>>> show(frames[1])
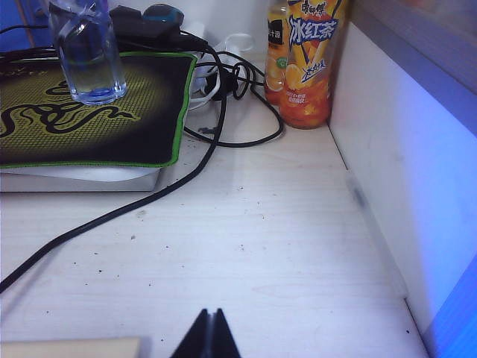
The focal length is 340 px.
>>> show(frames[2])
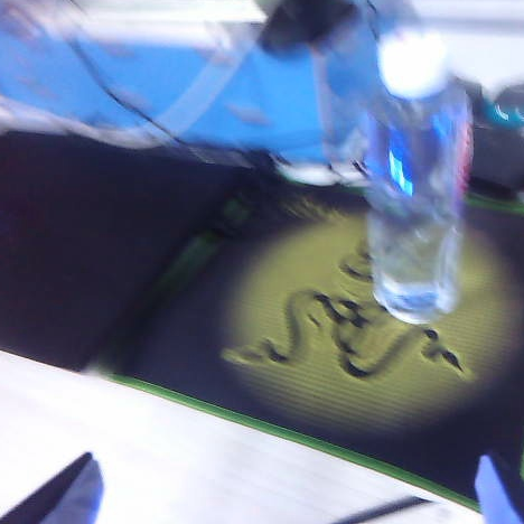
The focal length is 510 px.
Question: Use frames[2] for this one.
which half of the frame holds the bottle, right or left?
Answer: right

